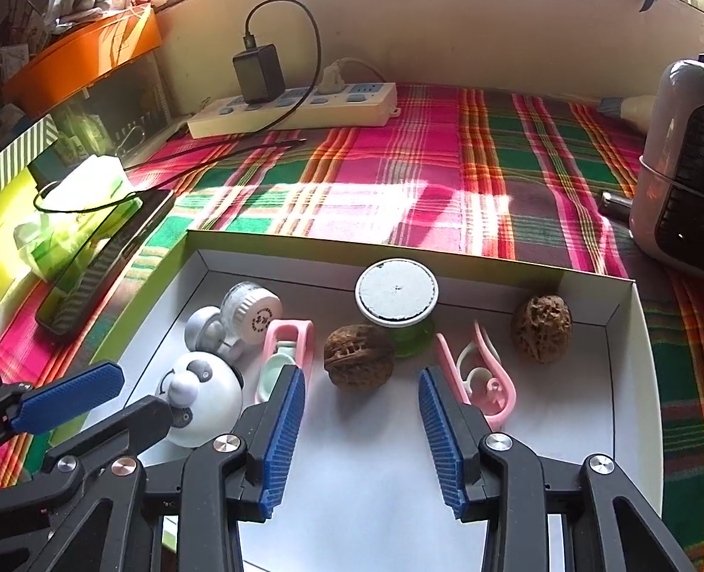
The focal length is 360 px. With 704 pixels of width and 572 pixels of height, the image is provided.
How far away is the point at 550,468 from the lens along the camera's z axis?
0.225ft

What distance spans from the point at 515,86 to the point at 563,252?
29.9 cm

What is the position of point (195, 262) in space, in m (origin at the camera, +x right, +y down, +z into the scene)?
(-0.095, -0.014, 0.202)

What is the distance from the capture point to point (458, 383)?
0.416 ft

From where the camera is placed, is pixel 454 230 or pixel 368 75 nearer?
pixel 454 230

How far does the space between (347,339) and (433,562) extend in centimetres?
9.5

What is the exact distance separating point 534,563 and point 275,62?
448 millimetres

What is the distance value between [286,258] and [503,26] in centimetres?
38.1

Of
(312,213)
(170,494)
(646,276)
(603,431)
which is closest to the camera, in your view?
(170,494)

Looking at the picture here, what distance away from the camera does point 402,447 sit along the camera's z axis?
13.1cm

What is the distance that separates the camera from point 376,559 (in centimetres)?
10.3

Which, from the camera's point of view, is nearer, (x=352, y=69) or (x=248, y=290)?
(x=248, y=290)

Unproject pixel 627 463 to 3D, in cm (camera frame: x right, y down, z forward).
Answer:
(10.7, 7.0, 9.4)

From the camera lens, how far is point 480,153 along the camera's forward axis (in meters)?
0.27

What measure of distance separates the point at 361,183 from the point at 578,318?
0.576ft

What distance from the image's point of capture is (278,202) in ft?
0.83

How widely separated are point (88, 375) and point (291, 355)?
91 mm

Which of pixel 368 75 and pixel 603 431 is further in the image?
pixel 368 75

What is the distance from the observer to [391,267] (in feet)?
0.49

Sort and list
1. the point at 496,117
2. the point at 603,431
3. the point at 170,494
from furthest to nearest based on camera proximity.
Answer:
the point at 496,117 > the point at 603,431 > the point at 170,494

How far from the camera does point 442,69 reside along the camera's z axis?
37.7 cm

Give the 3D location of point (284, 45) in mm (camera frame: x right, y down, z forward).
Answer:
(-92, -323, 393)

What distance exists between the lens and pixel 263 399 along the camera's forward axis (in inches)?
5.07
